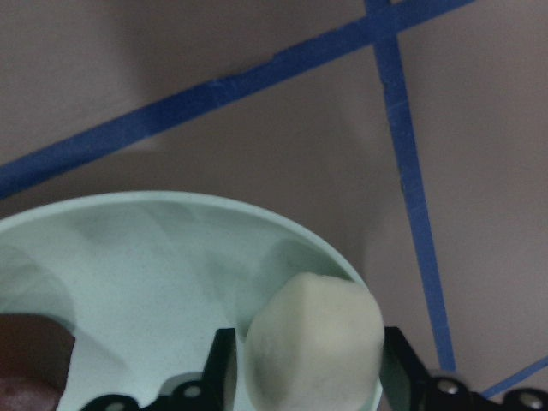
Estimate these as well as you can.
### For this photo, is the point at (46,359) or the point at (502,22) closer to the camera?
The point at (46,359)

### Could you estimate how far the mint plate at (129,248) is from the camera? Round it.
14 centimeters

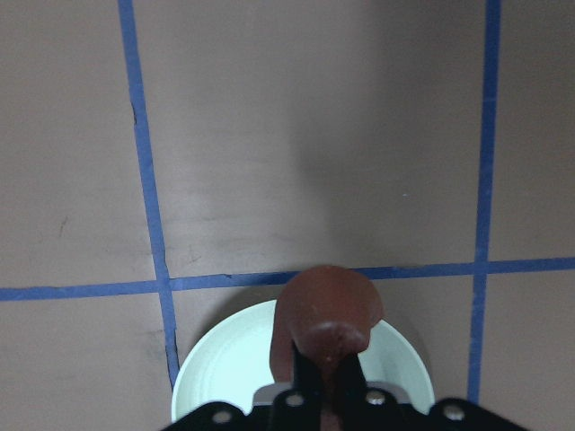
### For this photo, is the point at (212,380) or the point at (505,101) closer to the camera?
The point at (505,101)

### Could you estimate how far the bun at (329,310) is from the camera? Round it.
15 centimeters

